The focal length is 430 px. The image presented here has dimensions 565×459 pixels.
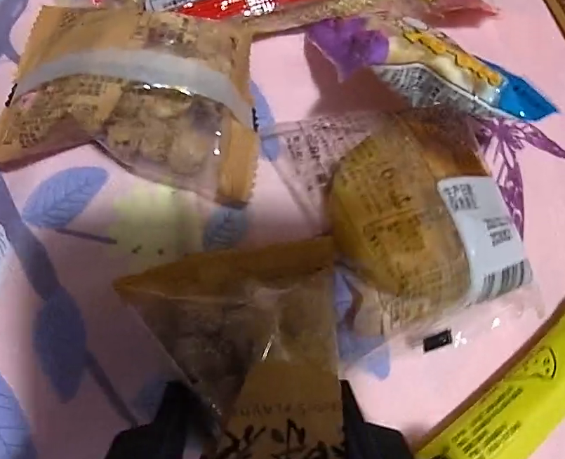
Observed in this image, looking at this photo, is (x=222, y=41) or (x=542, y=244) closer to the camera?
(x=222, y=41)

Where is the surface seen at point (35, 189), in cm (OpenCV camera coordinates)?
(-8.6, -1.7, 13.4)

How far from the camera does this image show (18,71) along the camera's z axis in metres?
0.131

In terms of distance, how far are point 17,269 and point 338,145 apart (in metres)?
0.118

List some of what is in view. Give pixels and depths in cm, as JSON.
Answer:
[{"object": "brown triangular packet", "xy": [253, 331], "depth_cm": 11.3}, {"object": "yellow bar", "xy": [526, 387], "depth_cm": 11.8}]

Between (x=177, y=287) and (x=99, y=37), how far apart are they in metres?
0.080

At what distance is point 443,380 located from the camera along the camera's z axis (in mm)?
132

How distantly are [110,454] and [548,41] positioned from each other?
0.861ft

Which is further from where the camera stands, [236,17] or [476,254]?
[236,17]

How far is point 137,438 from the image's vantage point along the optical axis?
8.4cm

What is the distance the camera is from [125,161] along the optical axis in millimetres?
130

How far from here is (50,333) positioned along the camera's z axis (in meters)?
0.122

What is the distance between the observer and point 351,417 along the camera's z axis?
0.096m

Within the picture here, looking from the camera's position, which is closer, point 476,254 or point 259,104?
point 476,254

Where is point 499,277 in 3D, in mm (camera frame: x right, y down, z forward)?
(64, 12, 115)

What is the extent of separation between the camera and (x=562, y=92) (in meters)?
0.177

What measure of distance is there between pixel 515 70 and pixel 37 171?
8.26 inches

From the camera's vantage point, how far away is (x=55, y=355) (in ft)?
0.394
